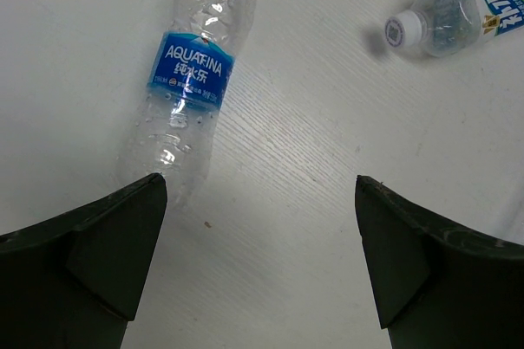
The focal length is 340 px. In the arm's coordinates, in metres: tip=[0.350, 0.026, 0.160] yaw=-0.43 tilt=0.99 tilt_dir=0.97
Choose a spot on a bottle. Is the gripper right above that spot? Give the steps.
Bottle: at (473, 7)
Spot straight below the gripper: (221, 178)
Error right in the picture ~ 0.194 m
Error up in the picture ~ 0.141 m
Picture right, in the arm's axes = (cos(yaw), sin(yaw)) = (cos(-0.43), sin(-0.43)) = (0.909, -0.417)
Picture up, in the arm's axes = (-sin(yaw), cos(yaw)) = (0.417, 0.909)
Move = error right * picture right + error up * picture up = 0.194 * (0.909, -0.417) + 0.141 * (0.417, 0.909) = (0.235, 0.047) m
New position = tip + move = (0.350, 0.026) + (0.235, 0.047) = (0.585, 0.073) m
Distance to move = sqrt(0.235**2 + 0.047**2) = 0.240 m
Lined up (within 0.02 m)? 0.240 >= 0.02, so no
